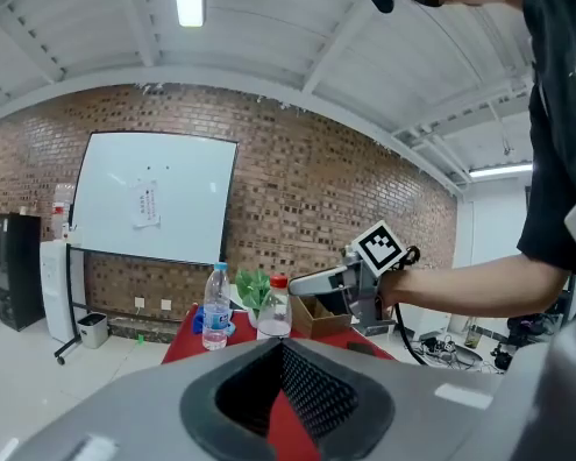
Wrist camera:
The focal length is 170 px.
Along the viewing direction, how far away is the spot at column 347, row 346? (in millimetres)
about 467 millimetres
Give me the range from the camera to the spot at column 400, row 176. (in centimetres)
about 221.3 centimetres
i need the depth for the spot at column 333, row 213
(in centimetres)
about 182.7 centimetres
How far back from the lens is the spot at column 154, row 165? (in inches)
about 40.6 inches
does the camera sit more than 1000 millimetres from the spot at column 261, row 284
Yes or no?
no
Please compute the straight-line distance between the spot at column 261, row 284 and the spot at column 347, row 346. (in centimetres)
about 34.9 centimetres
